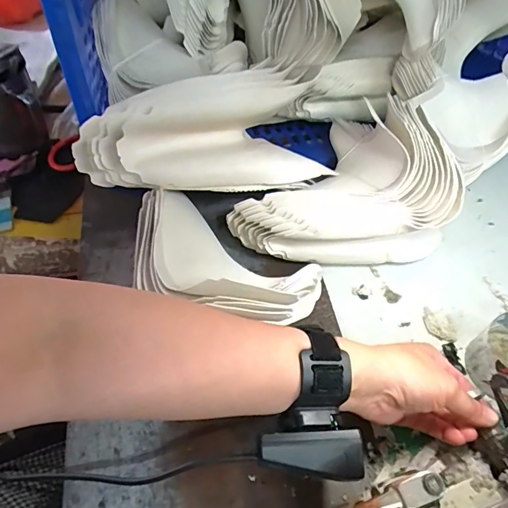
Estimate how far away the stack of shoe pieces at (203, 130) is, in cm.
40.4
